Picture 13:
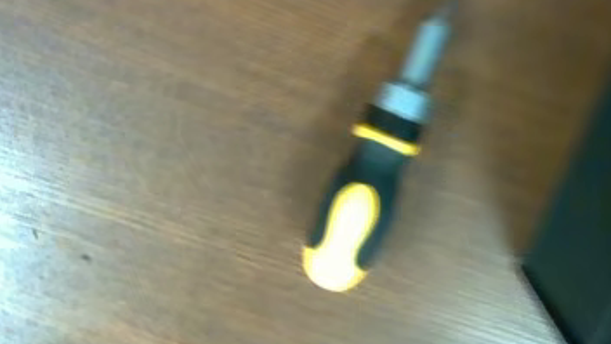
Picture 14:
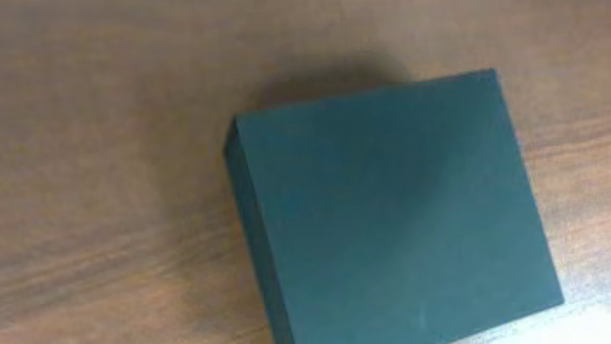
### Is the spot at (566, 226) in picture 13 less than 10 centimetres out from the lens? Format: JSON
{"value": false}

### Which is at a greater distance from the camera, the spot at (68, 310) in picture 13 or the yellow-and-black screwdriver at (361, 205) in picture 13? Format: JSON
{"value": "spot at (68, 310) in picture 13"}

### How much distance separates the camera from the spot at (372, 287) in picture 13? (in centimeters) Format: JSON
{"value_cm": 25.0}

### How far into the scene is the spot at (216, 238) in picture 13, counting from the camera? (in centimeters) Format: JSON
{"value_cm": 25.3}

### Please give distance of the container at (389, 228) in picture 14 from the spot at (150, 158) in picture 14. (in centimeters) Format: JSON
{"value_cm": 18.8}

